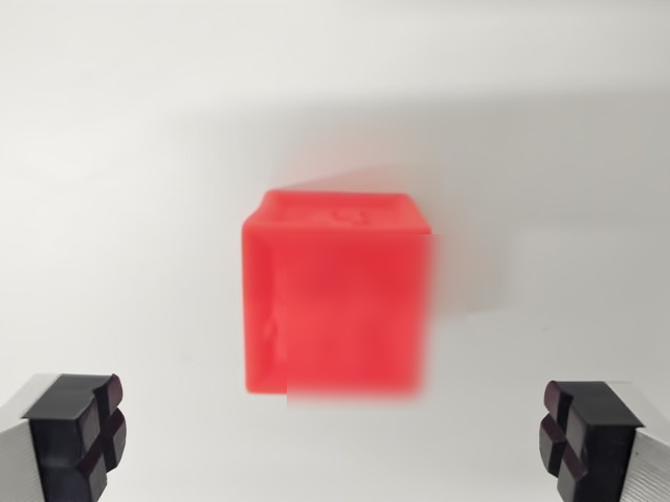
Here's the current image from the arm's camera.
Which is at a greater distance from the camera, the spot at pixel [429, 80] or the spot at pixel [250, 420]? Answer: the spot at pixel [250, 420]
Which is at a greater distance from the camera, the spot at pixel [269, 94] or the spot at pixel [343, 440]? Answer: the spot at pixel [343, 440]
what is distance of the spot at pixel [317, 81] to the camera
A rough figure will do. Answer: Around 0.19 m.
Please tell me the depth of the spot at pixel [579, 176] as seen from the camera. A rough figure will do. Answer: 0.19 m, roughly.
How far from the camera would you say the spot at pixel [616, 261] is? A rough figure will do. Answer: Depth: 0.20 m.
